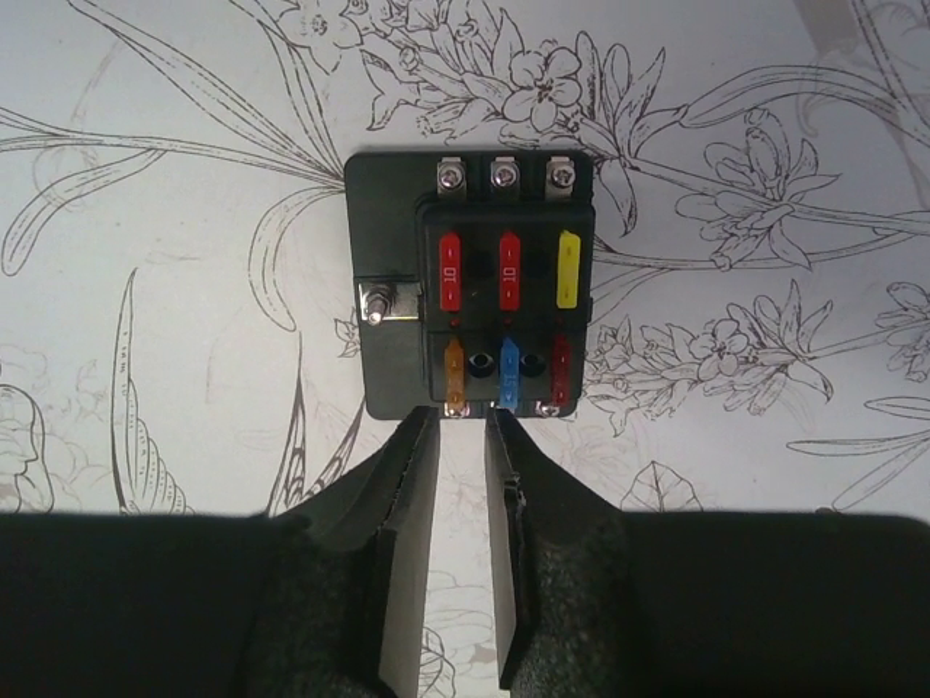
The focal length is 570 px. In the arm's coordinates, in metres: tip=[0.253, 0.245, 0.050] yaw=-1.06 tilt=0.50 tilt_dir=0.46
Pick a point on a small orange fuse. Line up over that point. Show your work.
Small orange fuse: pixel (454, 352)
Spot straight below the gripper: (448, 390)
Offset right in the picture ≈ 0.001 m
Offset up in the picture ≈ 0.012 m
Picture right, in the arm's axes = (cos(yaw), sin(yaw)) = (cos(-1.06), sin(-1.06)) = (0.489, -0.872)
Picture up, in the arm's axes = (-sin(yaw), cos(yaw)) = (0.872, 0.489)
Move = offset right × picture right + offset up × picture up = 0.001 × (0.489, -0.872) + 0.012 × (0.872, 0.489) = (0.011, 0.005) m
Target = tip + move = (0.253, 0.245) + (0.011, 0.005) = (0.264, 0.250) m
Distance to move = √(0.011² + 0.005²) = 0.012 m
Lined up before moving (within 0.02 m)? 0.012 < 0.02, so yes
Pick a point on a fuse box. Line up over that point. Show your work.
Fuse box: pixel (472, 243)
Spot straight below the gripper: (448, 390)
Offset right in the picture ≈ 0.007 m
Offset up in the picture ≈ 0.043 m
Picture right, in the arm's axes = (cos(yaw), sin(yaw)) = (cos(-1.06), sin(-1.06)) = (0.489, -0.872)
Picture up, in the arm's axes = (-sin(yaw), cos(yaw)) = (0.872, 0.489)
Move = offset right × picture right + offset up × picture up = 0.007 × (0.489, -0.872) + 0.043 × (0.872, 0.489) = (0.041, 0.015) m
Target = tip + move = (0.253, 0.245) + (0.041, 0.015) = (0.294, 0.260) m
Distance to move = √(0.041² + 0.015²) = 0.044 m
Lined up before moving (within 0.02 m)? 0.044 ≥ 0.02, so no
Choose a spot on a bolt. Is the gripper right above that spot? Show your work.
Bolt: pixel (451, 175)
Spot straight below the gripper: (448, 390)
Offset right in the picture ≈ 0.001 m
Offset up in the picture ≈ 0.060 m
Picture right, in the arm's axes = (cos(yaw), sin(yaw)) = (cos(-1.06), sin(-1.06)) = (0.489, -0.872)
Picture up, in the arm's axes = (-sin(yaw), cos(yaw)) = (0.872, 0.489)
Move = offset right × picture right + offset up × picture up = 0.001 × (0.489, -0.872) + 0.060 × (0.872, 0.489) = (0.053, 0.028) m
Target = tip + move = (0.253, 0.245) + (0.053, 0.028) = (0.306, 0.273) m
Distance to move = √(0.053² + 0.028²) = 0.060 m
Lined up (within 0.02 m)? 0.060 ≥ 0.02, so no
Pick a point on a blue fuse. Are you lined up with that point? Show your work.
Blue fuse: pixel (509, 352)
Spot straight below the gripper: (448, 390)
Offset right in the picture ≈ 0.017 m
Offset up in the picture ≈ 0.012 m
Picture right, in the arm's axes = (cos(yaw), sin(yaw)) = (cos(-1.06), sin(-1.06)) = (0.489, -0.872)
Picture up, in the arm's axes = (-sin(yaw), cos(yaw)) = (0.872, 0.489)
Move = offset right × picture right + offset up × picture up = 0.017 × (0.489, -0.872) + 0.012 × (0.872, 0.489) = (0.019, -0.009) m
Target = tip + move = (0.253, 0.245) + (0.019, -0.009) = (0.272, 0.236) m
Distance to move = √(0.019² + (-0.009)²) = 0.021 m
Lined up (within 0.02 m)? 0.021 ≥ 0.02, so no
